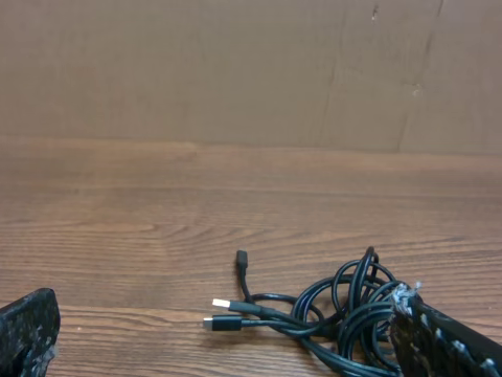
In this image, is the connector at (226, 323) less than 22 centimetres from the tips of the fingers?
Yep.

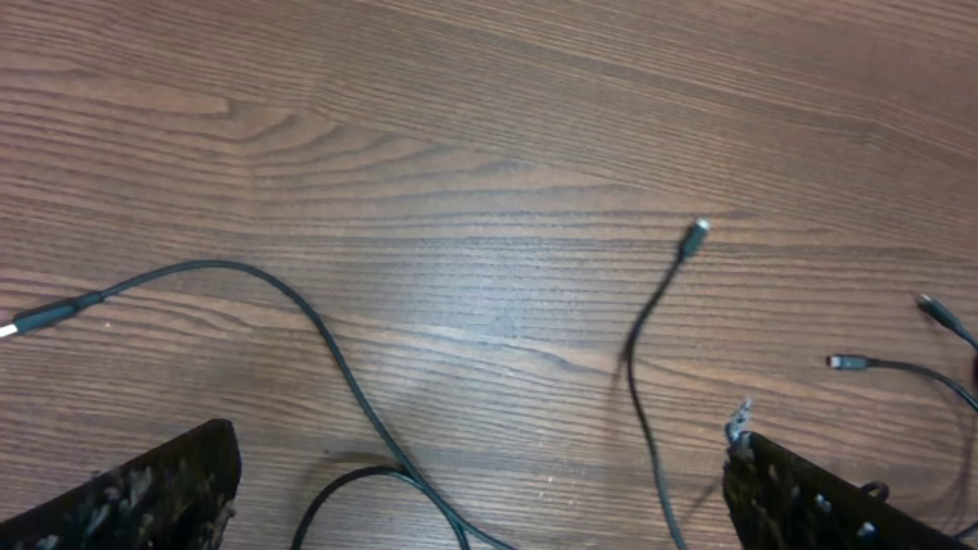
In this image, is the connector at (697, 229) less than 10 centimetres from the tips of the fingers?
Nope.

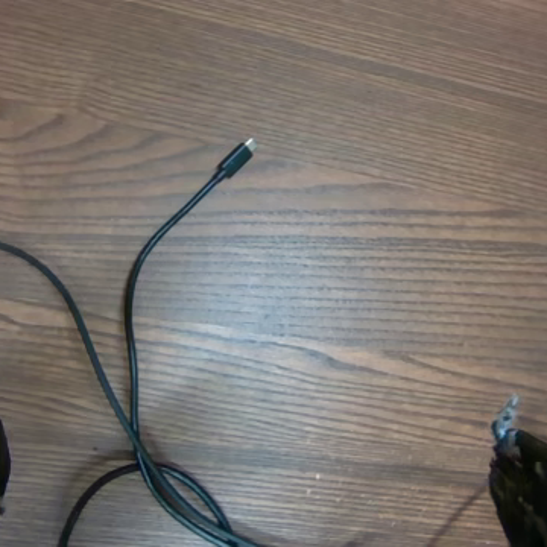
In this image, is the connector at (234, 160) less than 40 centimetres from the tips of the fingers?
Yep.

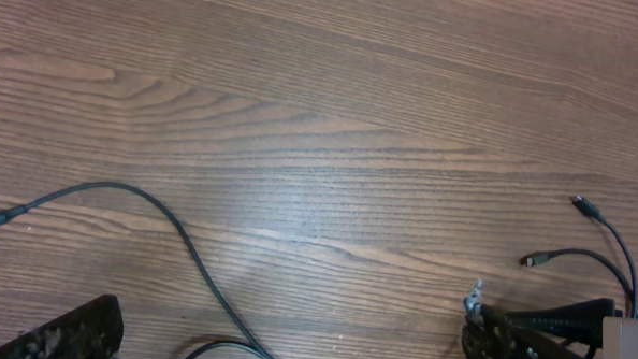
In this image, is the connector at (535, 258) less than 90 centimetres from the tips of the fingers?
Yep.

